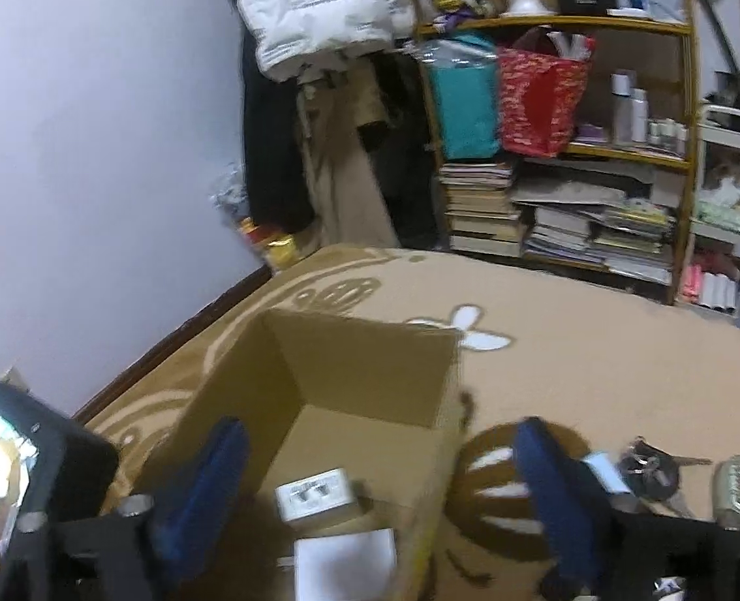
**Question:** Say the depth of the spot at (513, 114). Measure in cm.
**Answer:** 80.8 centimetres

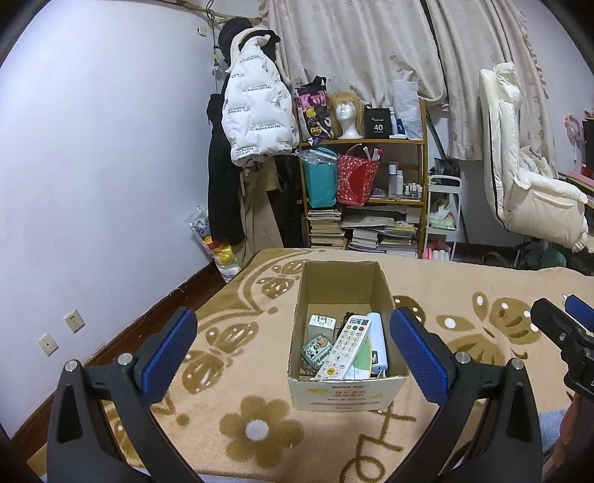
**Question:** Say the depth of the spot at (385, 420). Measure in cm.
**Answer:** 23.0 centimetres

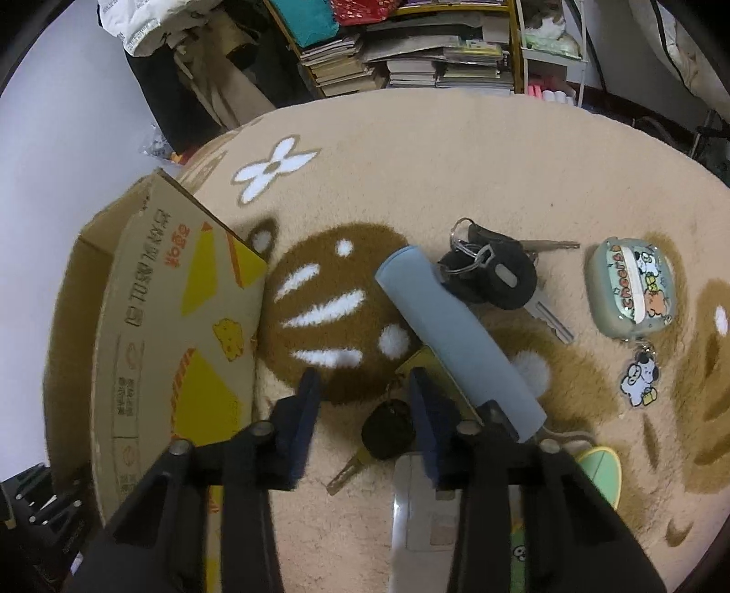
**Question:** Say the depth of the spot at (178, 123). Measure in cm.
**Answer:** 65.8 centimetres

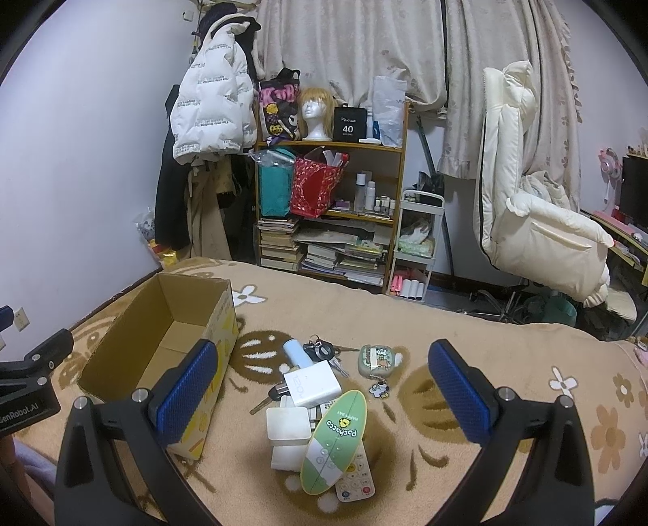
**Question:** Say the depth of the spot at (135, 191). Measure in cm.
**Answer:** 98.7 centimetres

